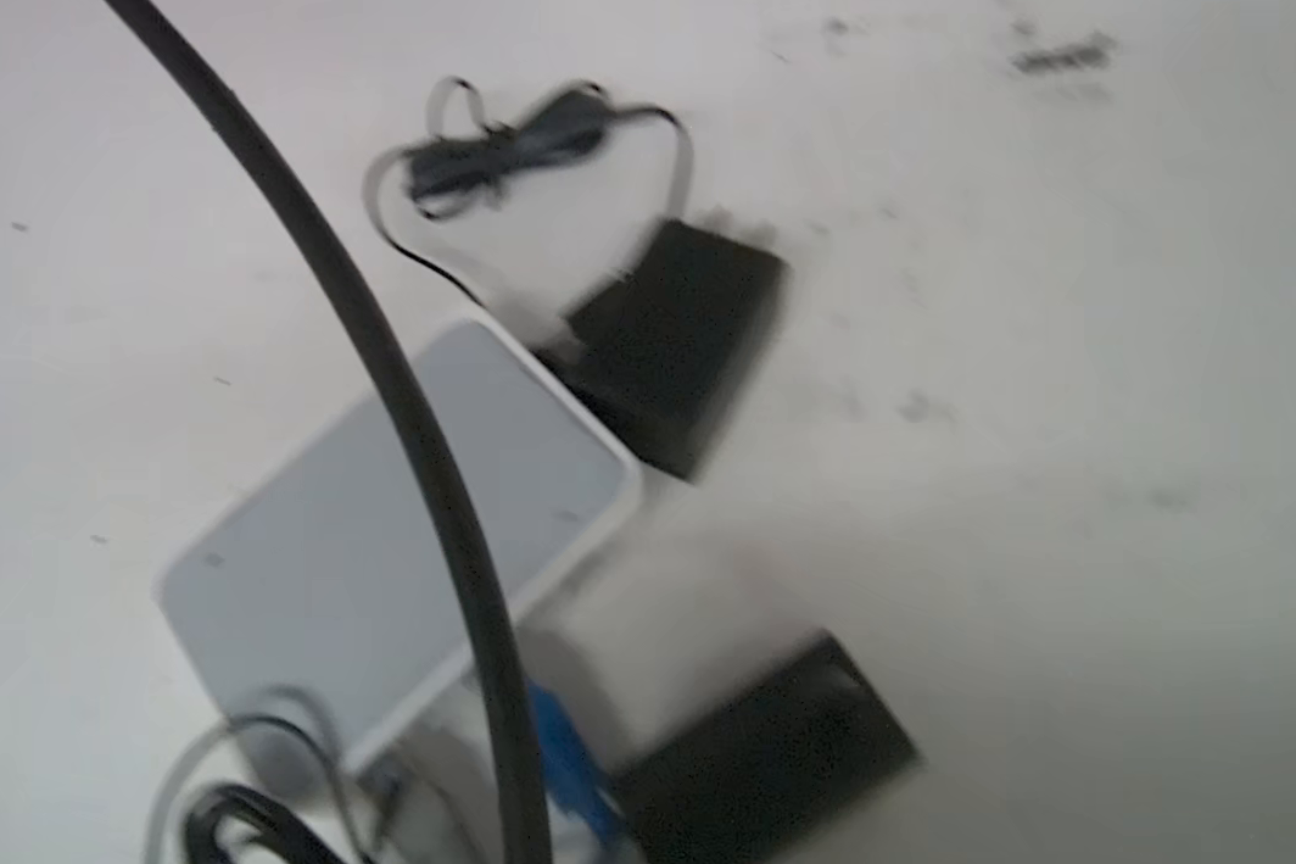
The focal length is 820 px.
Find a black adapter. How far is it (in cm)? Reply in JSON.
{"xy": [672, 325], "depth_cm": 19.1}
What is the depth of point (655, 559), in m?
0.20
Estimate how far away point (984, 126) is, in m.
0.23
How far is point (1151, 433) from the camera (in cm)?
18.5
